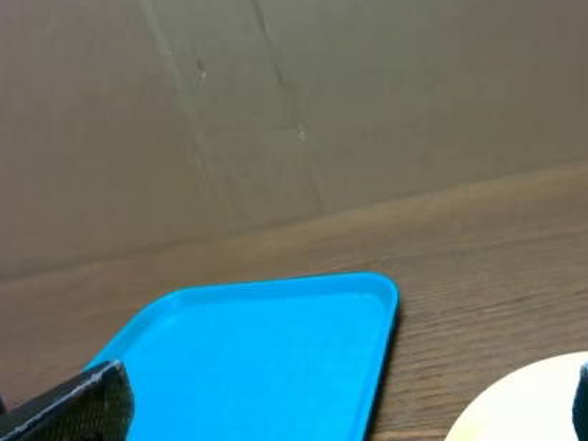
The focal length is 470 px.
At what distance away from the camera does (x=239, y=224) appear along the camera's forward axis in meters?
0.700

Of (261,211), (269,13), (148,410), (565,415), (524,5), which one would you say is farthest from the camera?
(261,211)

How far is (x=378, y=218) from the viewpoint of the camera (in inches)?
22.93

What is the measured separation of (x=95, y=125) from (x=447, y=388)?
1.952 feet

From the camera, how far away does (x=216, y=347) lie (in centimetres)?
44.9

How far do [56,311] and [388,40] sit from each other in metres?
0.560

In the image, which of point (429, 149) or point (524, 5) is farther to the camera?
point (429, 149)

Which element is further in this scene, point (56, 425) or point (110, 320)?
point (110, 320)

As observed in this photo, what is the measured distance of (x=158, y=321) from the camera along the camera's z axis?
0.531m

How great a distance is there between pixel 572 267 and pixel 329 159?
0.335m

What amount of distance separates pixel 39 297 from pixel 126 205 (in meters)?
0.184

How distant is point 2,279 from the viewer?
0.879 m

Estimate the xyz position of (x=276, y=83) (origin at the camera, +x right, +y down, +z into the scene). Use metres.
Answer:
(-0.020, -0.173, 0.593)

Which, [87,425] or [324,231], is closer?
[87,425]

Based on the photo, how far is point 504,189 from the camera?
0.533 metres

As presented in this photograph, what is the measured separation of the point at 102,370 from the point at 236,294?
16.72 inches

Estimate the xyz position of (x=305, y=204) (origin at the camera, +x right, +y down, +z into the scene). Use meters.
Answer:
(0.018, -0.023, 0.658)

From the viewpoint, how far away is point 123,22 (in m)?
0.610

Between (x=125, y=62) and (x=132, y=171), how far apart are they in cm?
15.5

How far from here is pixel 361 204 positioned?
0.635 metres

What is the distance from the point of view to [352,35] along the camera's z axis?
1.775 ft

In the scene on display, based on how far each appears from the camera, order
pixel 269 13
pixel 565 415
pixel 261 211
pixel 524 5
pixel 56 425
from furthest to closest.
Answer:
pixel 261 211 > pixel 269 13 > pixel 524 5 > pixel 565 415 > pixel 56 425

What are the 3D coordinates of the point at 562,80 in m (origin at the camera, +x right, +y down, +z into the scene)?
(0.311, -0.162, 0.499)
